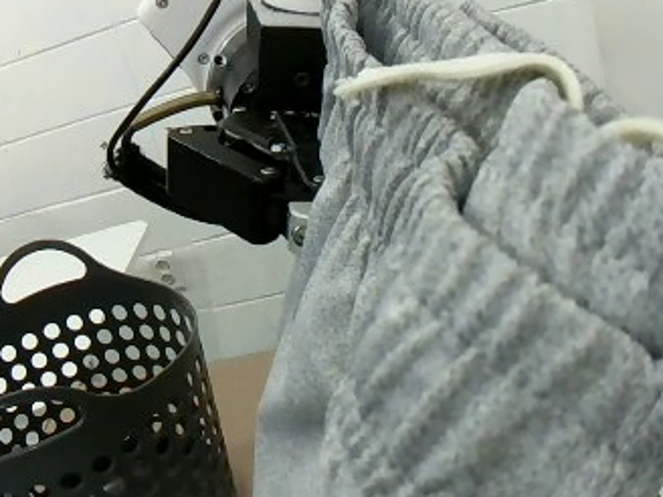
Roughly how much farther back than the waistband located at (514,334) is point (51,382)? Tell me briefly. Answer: Around 56.9 cm deeper.
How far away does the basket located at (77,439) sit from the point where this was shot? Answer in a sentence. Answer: I'd estimate 42.9 cm.
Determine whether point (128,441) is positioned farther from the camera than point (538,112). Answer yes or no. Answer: yes
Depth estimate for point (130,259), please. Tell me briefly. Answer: Approximately 119.5 cm.
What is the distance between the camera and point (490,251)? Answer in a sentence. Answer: The depth is 7.8 cm.
